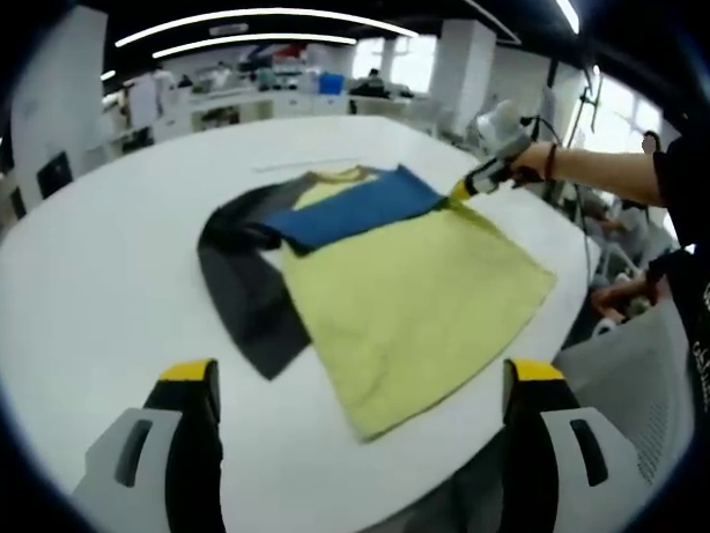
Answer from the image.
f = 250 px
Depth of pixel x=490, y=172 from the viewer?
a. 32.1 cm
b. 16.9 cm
a. 32.1 cm

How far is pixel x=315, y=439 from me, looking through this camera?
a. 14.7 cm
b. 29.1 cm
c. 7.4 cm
a. 14.7 cm

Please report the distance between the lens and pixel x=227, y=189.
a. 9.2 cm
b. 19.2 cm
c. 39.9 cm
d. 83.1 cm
c. 39.9 cm

